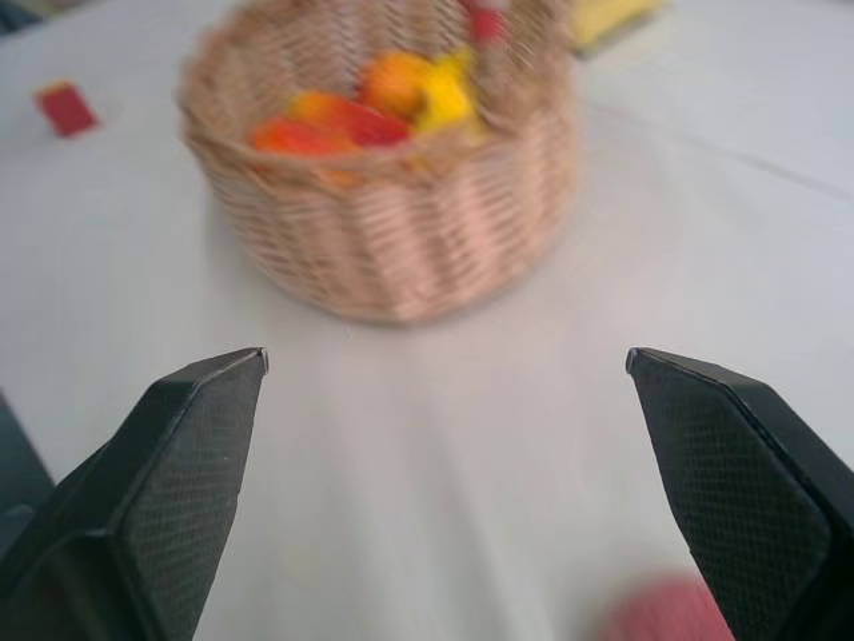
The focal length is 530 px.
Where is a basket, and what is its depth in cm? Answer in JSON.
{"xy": [379, 175], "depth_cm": 18.9}
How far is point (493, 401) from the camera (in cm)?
23.1
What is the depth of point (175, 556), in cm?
6.5
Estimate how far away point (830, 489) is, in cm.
5.8
